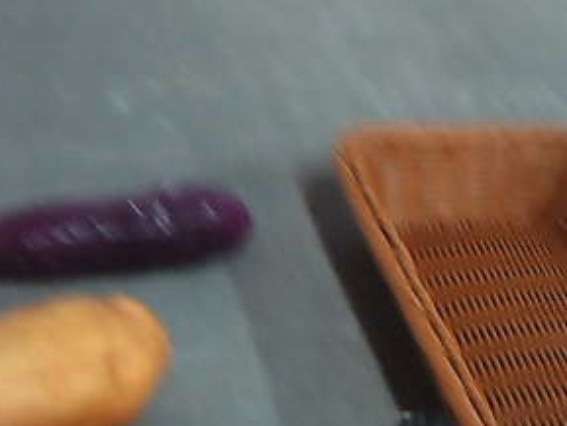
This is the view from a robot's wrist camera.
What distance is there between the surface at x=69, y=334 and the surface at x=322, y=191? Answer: ~23.2cm.
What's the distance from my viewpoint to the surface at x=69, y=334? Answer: ~36.6cm.
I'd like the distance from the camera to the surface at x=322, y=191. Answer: ~56.3cm.
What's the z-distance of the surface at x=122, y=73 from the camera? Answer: ~60.6cm.
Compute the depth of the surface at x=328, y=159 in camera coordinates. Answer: ~58.8cm.
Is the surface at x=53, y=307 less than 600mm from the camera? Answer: Yes.
